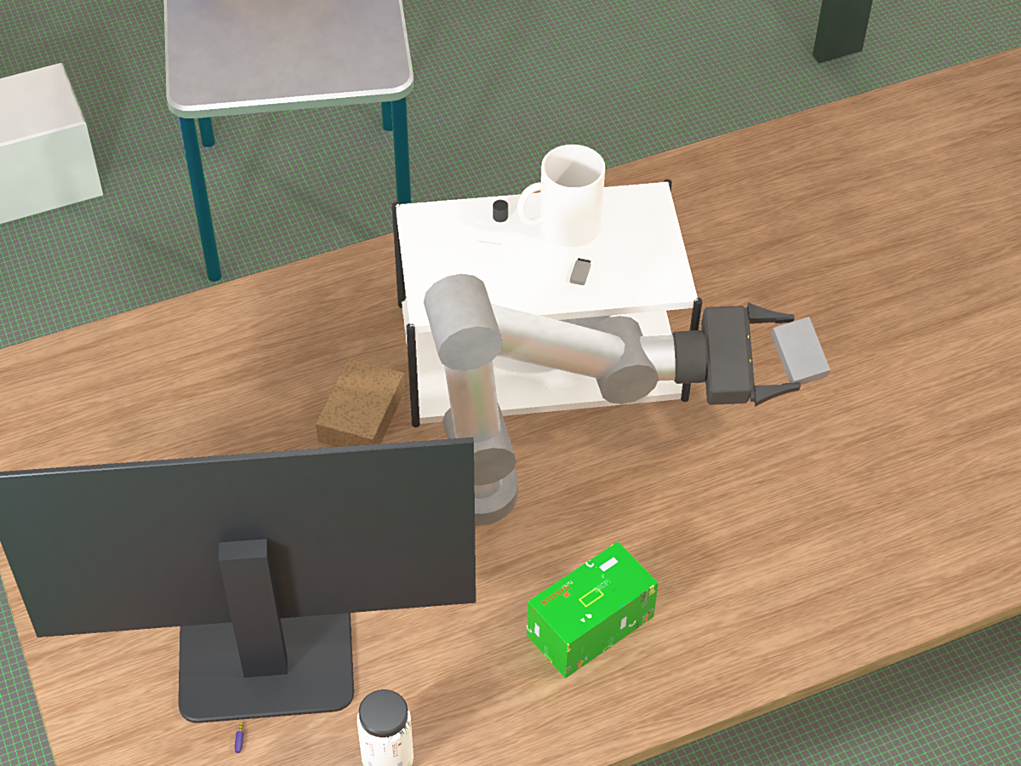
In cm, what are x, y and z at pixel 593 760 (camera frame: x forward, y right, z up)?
(221.1, 10.2, -46.5)

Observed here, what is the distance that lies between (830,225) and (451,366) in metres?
0.873

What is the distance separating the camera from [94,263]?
3543 millimetres

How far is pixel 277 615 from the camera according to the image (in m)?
2.169

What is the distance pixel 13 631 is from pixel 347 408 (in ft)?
2.913

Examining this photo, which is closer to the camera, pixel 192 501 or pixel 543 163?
pixel 192 501

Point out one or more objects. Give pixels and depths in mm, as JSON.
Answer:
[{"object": "box", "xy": [591, 608], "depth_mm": 2248}, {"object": "cap", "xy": [500, 210], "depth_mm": 2471}]

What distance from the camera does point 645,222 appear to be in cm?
249.1

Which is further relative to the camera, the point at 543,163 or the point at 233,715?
the point at 543,163

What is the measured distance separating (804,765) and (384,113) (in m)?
1.640

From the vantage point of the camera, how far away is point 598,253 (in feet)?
8.053

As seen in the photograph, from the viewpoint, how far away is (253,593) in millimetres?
2118

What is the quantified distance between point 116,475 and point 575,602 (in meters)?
0.618

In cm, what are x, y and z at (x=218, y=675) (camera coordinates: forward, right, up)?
(227.0, -37.0, -37.0)

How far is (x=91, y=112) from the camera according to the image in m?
3.813

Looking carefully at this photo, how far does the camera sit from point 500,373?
257.6cm

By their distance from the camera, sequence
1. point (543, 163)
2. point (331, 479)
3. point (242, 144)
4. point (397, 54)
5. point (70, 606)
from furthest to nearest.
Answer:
point (242, 144), point (397, 54), point (543, 163), point (70, 606), point (331, 479)

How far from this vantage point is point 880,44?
3.970 m
